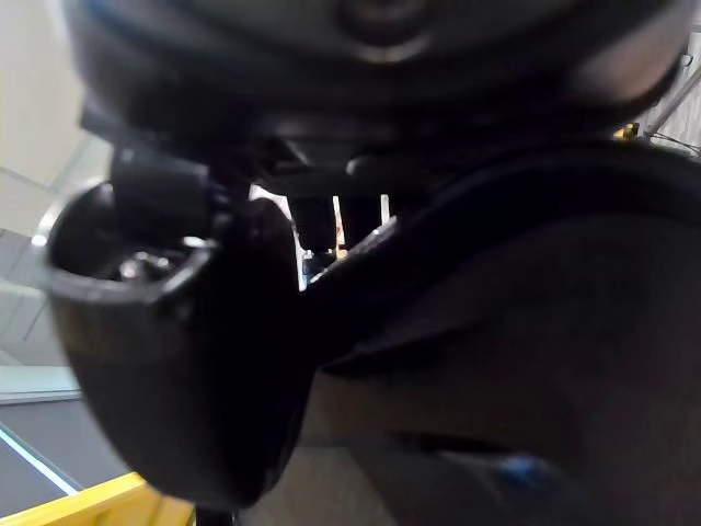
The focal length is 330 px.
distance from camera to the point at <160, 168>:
52 mm
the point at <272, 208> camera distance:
63 mm
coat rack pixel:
not found
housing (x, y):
<514, 295>
